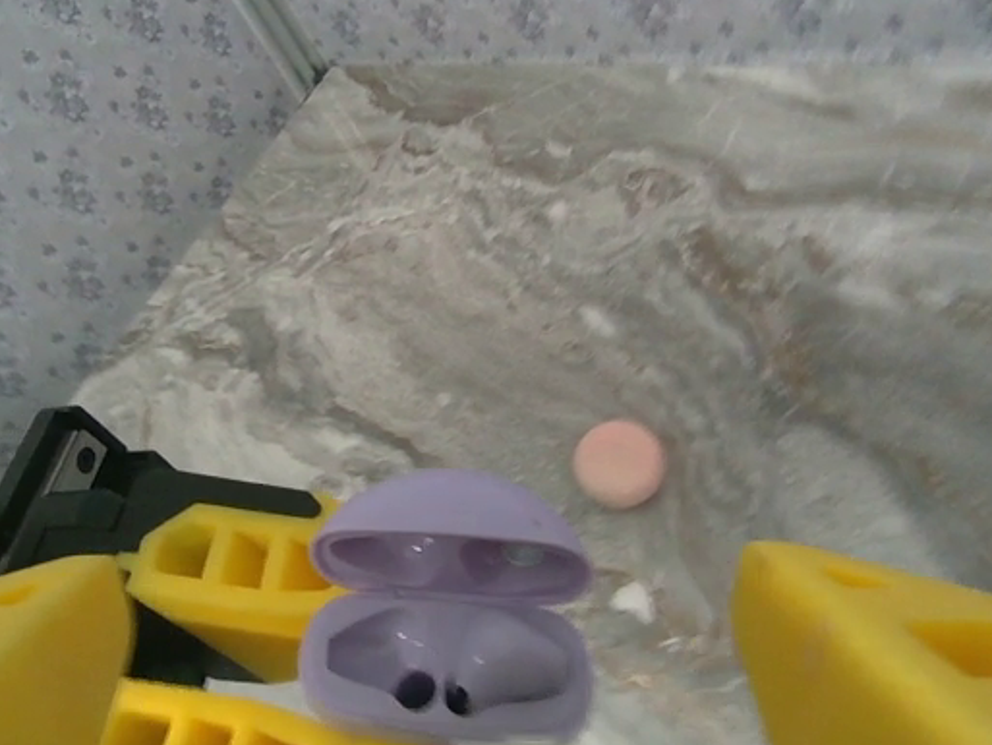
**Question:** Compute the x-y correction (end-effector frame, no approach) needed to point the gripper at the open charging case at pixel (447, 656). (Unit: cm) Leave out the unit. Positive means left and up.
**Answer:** [-0.3, -3.3]

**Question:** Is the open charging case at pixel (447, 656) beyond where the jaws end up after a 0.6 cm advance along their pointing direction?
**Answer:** yes

